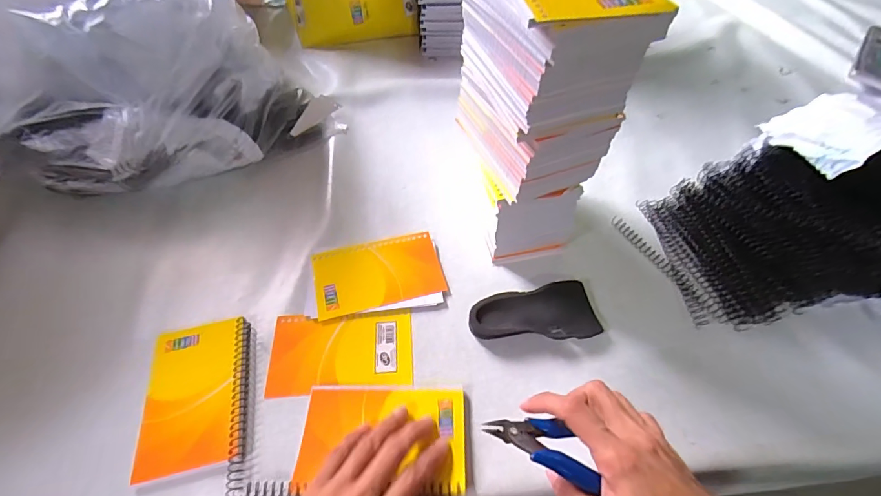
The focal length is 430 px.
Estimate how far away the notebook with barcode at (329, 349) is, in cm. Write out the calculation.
Edge pixels: (269, 357), (412, 350)
Real span ≈ 13.3 cm
Span in pixels = sqrt((412 - 269)^2 + (357 - 350)^2) = 143 px
Distance from the camera = focal length * real span / span in pixels = 430 * 13.3 / 143 = 40.0 cm
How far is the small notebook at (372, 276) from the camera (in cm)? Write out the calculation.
Edge pixels: (313, 288), (439, 260)
Real span ≈ 13.5 cm
Span in pixels = sqrt((439 - 313)^2 + (288 - 260)^2) = 129 px
Distance from the camera = focal length * real span / span in pixels = 430 * 13.5 / 129 = 45.0 cm
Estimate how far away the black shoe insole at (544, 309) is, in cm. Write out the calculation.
Edge pixels: (468, 318), (595, 313)
Real span ≈ 12.1 cm
Span in pixels = sqrt((595 - 468)^2 + (318 - 313)^2) = 127 px
Distance from the camera = focal length * real span / span in pixels = 430 * 12.1 / 127 = 41.0 cm
